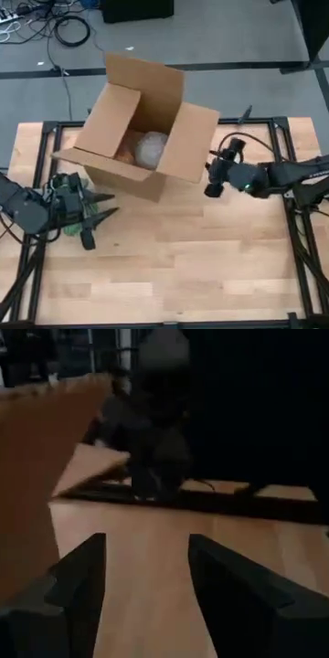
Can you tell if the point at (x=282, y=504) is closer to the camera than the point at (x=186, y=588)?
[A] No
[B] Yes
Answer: A
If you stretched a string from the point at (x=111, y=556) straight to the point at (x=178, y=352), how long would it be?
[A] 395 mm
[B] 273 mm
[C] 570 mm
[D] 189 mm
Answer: A
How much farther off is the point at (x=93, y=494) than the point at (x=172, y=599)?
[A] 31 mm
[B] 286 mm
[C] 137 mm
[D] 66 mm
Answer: B
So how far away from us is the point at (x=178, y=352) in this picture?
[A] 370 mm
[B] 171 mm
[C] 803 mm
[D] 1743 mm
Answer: A
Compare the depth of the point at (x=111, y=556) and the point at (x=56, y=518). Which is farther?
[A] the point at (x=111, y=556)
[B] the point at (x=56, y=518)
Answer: B
